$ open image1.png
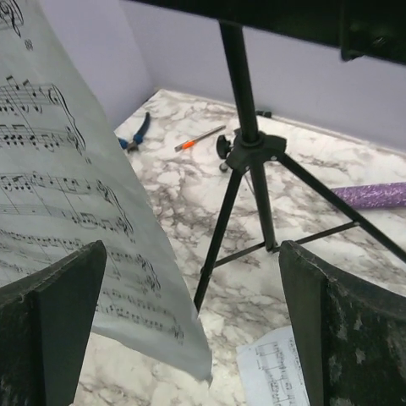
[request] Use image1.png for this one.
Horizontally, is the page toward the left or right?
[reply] left
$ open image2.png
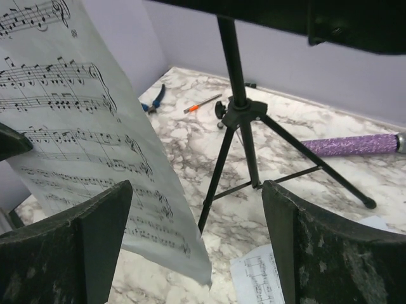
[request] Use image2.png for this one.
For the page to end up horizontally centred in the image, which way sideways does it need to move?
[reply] right
